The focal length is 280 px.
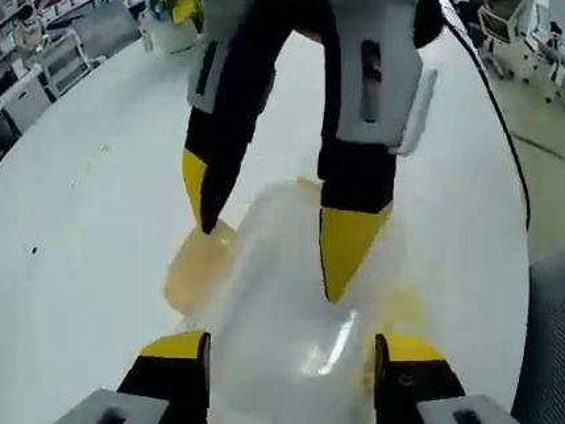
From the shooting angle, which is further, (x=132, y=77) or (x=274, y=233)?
(x=132, y=77)

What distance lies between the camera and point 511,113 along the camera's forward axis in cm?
151.8

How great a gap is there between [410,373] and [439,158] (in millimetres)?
297

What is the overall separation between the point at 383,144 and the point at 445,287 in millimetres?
192

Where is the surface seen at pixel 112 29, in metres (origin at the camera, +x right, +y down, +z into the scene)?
(-1.360, -1.412, 1.536)

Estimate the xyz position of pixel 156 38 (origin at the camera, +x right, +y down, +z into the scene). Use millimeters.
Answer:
(-364, -484, 618)

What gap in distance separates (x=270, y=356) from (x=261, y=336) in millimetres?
18

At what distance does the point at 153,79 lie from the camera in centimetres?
54.6

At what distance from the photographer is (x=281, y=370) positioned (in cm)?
19.2

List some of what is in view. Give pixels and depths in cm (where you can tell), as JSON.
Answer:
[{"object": "clear rectangular plastic food container", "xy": [279, 335]}, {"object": "yellow latches", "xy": [191, 269]}, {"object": "white round table", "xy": [62, 262], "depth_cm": 27.6}]

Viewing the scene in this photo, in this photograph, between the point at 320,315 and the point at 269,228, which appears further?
the point at 269,228

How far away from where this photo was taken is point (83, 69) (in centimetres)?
210.1

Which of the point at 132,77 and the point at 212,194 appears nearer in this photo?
the point at 212,194

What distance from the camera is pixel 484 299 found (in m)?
0.20

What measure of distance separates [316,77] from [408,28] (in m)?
0.41

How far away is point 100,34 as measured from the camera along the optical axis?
1.47 m

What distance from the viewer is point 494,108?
0.35m

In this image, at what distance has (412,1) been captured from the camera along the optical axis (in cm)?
5.8
